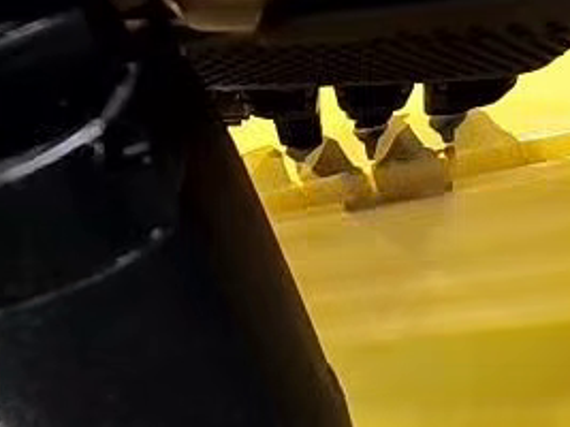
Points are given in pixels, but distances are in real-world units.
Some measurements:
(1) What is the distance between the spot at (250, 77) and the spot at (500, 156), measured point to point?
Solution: ~82 mm
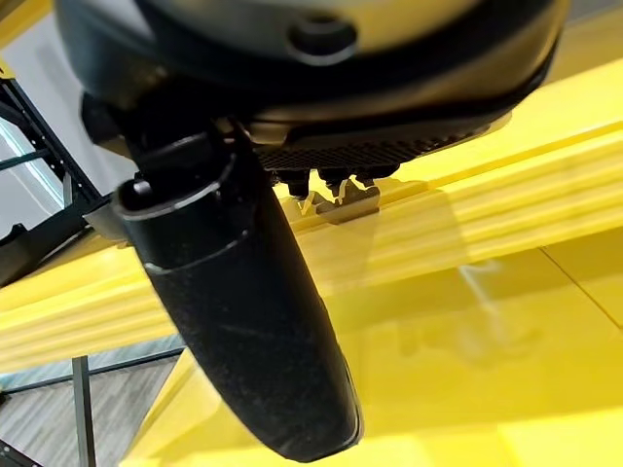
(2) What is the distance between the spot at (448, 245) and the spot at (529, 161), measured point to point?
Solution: ~50 mm
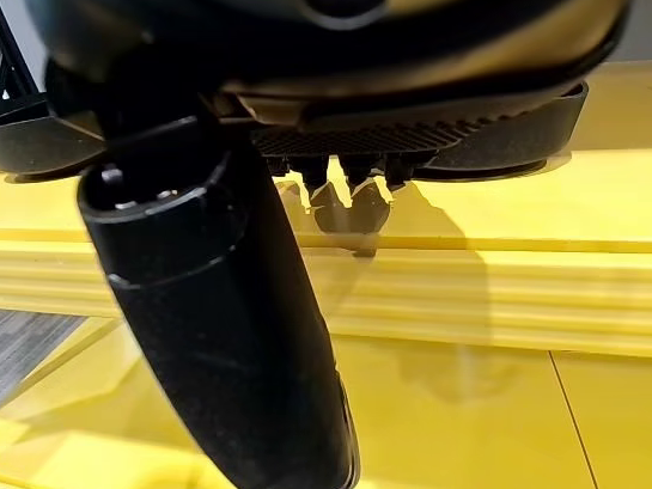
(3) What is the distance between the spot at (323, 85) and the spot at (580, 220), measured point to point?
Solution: ~138 mm
